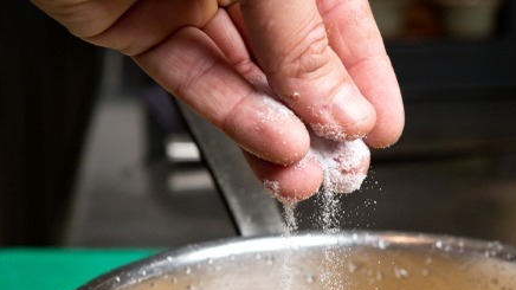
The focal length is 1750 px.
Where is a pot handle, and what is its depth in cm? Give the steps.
Pixel: (233, 179)
Edges: (175, 98), (270, 233)
Apparent span = sqrt((270 - 175)^2 + (233 - 98)^2) = 165 px
Actual span: about 5.4 cm
Distance = focal length * actual span / apparent span = 1750 * 5.4 / 165 = 57.3 cm
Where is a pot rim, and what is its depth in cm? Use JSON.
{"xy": [385, 240], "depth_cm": 57.1}
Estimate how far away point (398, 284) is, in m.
0.58
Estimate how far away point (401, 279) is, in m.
0.58
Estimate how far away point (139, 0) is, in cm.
51.5
